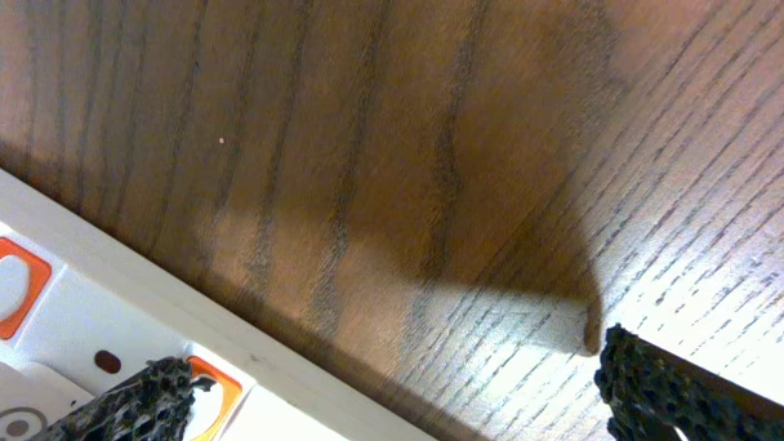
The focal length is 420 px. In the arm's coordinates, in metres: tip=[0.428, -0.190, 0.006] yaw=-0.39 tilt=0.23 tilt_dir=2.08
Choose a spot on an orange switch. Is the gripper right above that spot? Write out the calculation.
Orange switch: pixel (8, 258)
Going straight down, the gripper lands at: (388, 340)
Gap right in the picture ≈ -0.090 m
Gap up in the picture ≈ 0.026 m
Picture right, in the arm's axes = (cos(yaw), sin(yaw)) = (cos(-0.39), sin(-0.39)) = (0.925, -0.380)
Picture up, in the arm's axes = (-sin(yaw), cos(yaw)) = (0.380, 0.925)
Move = gap right × picture right + gap up × picture up = -0.090 × (0.925, -0.380) + 0.026 × (0.380, 0.925) = (-0.073, 0.058) m
Target = tip + move = (0.428, -0.190) + (-0.073, 0.058) = (0.355, -0.132) m
Length of the move = √((-0.073)² + 0.058²) = 0.093 m
Lined up (within 0.02 m)? 0.093 ≥ 0.02, so no
